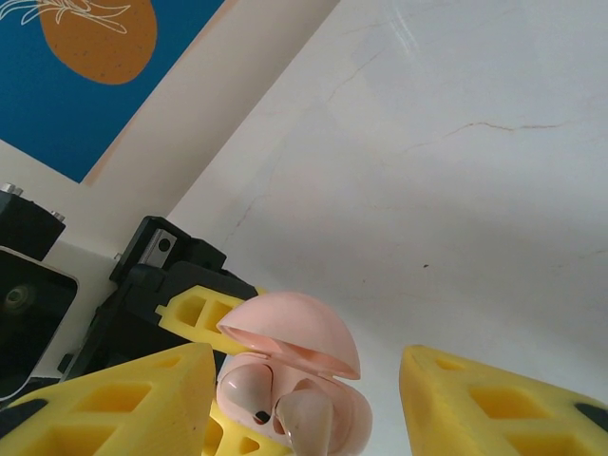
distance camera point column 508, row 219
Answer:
26.8 cm
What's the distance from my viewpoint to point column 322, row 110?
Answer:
49.8 cm
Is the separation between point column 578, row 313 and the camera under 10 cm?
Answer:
No
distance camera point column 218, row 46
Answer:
63.8 cm
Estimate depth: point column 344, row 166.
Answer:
41.2 cm
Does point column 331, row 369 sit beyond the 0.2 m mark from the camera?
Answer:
No
